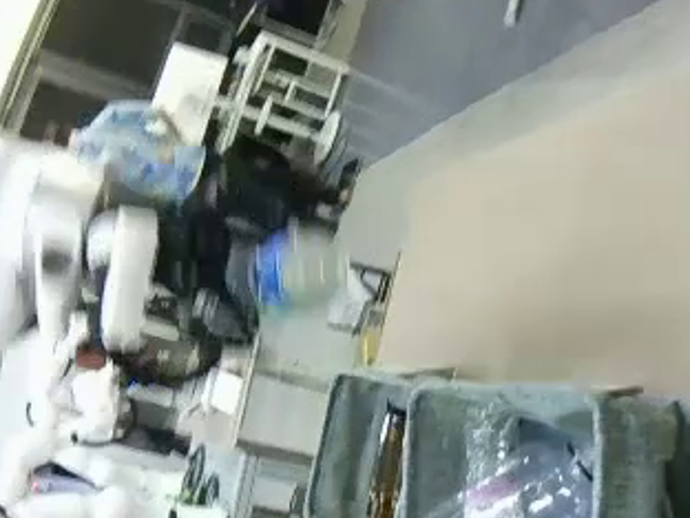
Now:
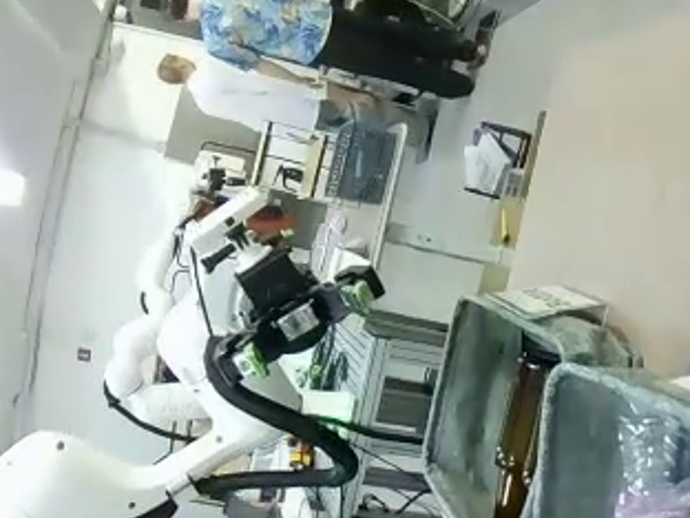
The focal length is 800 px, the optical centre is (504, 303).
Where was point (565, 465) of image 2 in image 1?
[425, 469]
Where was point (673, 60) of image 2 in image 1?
[505, 176]
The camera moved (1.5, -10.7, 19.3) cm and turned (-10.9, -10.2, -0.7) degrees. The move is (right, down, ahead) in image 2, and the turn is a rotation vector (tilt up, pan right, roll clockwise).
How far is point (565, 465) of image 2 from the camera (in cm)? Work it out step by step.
In image 1: (425, 469)
Lens distortion: small
With the camera's turn undone = (425, 469) rotated by (10.9, 10.2, 0.7) degrees = (567, 314)
Shift in y = 314 − 465 = -151 px
Pixels from centre = 314 − 303 = 11 px
Depth = (focal length × move down − pixels from centre × move ahead) ÷ shift = (800 × (-10.7) − 11 × 19.3) ÷ (-151) = (-8560 − 212.3) ÷ (-151) = -8772.3 ÷ (-151) = 58.1 cm
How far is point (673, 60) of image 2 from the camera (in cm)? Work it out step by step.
In image 1: (505, 176)
Lens distortion: too large to triangulate
Depth by eye ≈ 71.0 cm
